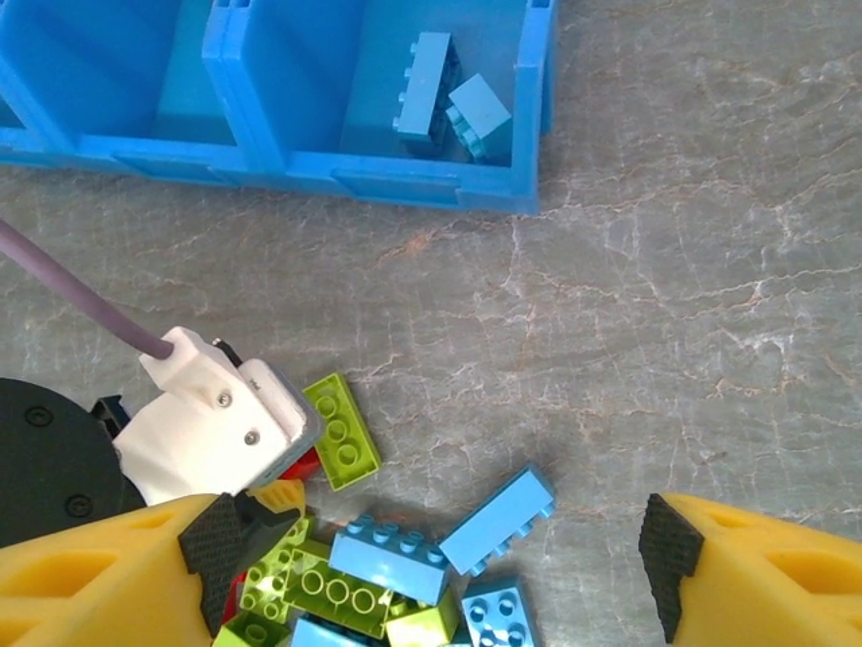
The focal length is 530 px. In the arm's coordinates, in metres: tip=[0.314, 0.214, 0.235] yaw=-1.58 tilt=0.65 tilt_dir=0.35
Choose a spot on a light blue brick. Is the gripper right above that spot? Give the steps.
Light blue brick: pixel (499, 616)
Spot straight below the gripper: (533, 434)
Gap right in the picture ≈ -0.019 m
Gap up in the picture ≈ -0.094 m
Picture right, in the arm's axes = (cos(yaw), sin(yaw)) = (cos(-1.58), sin(-1.58)) = (-0.009, -1.000)
Picture up, in the arm's axes = (-sin(yaw), cos(yaw)) = (1.000, -0.009)
Move = gap right × picture right + gap up × picture up = -0.019 × (-0.009, -1.000) + (-0.094) × (1.000, -0.009) = (-0.094, 0.020) m
New position = tip + move = (0.314, 0.214) + (-0.094, 0.020) = (0.220, 0.234) m
Distance to move = √((-0.094)² + 0.020²) = 0.096 m
Lined up (within 0.02 m)? 0.096 ≥ 0.02, so no
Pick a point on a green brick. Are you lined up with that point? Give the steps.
Green brick: pixel (345, 448)
Spot straight below the gripper: (533, 434)
Gap right in the picture ≈ -0.113 m
Gap up in the picture ≈ -0.009 m
Picture right, in the arm's axes = (cos(yaw), sin(yaw)) = (cos(-1.58), sin(-1.58)) = (-0.009, -1.000)
Picture up, in the arm's axes = (-sin(yaw), cos(yaw)) = (1.000, -0.009)
Move = gap right × picture right + gap up × picture up = -0.113 × (-0.009, -1.000) + (-0.009) × (1.000, -0.009) = (-0.008, 0.113) m
New position = tip + move = (0.314, 0.214) + (-0.008, 0.113) = (0.306, 0.327) m
Distance to move = √((-0.008)² + 0.113²) = 0.113 m
Lined up (within 0.02 m)? 0.113 ≥ 0.02, so no
